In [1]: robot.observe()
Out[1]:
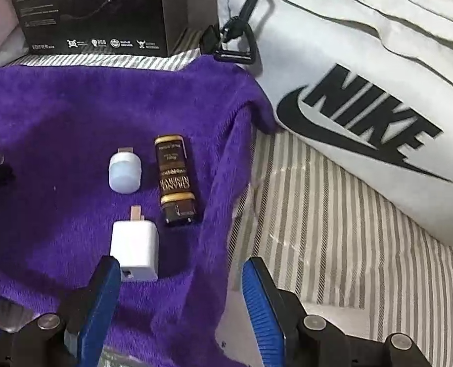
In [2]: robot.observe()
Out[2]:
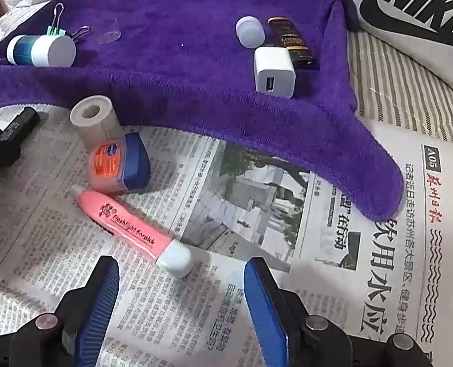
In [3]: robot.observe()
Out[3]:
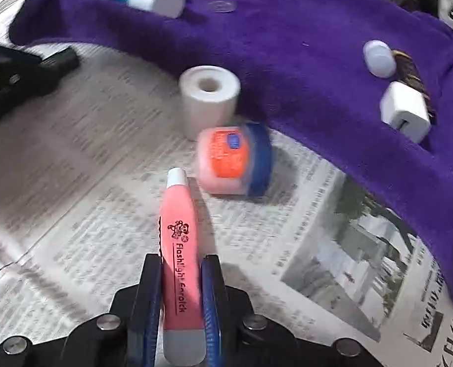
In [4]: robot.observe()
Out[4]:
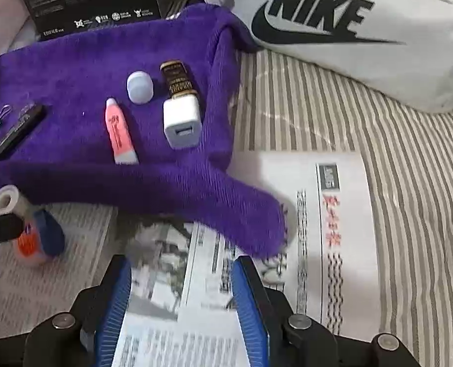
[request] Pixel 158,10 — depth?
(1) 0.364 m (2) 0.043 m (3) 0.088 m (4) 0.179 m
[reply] 1
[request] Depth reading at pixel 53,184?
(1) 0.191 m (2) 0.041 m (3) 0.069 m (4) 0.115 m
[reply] 1
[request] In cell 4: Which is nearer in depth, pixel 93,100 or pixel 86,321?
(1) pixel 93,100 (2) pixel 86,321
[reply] 2
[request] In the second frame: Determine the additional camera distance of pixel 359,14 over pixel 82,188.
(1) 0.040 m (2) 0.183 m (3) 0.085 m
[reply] 3
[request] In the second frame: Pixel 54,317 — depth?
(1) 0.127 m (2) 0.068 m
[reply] 2
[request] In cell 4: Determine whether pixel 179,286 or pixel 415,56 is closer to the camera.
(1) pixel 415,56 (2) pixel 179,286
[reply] 2
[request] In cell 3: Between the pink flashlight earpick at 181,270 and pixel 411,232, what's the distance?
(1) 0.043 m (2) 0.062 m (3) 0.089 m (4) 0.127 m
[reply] 4
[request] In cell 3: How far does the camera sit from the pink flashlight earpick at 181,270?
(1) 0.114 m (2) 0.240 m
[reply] 1
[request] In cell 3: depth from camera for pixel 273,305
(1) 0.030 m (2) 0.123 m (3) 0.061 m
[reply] 2
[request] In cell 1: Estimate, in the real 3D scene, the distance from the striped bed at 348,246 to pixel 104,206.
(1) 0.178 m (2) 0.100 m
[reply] 1
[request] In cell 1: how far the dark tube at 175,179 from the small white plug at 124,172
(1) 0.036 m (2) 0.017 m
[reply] 1
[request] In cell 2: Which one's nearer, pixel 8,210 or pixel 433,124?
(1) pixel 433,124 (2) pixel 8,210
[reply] 2
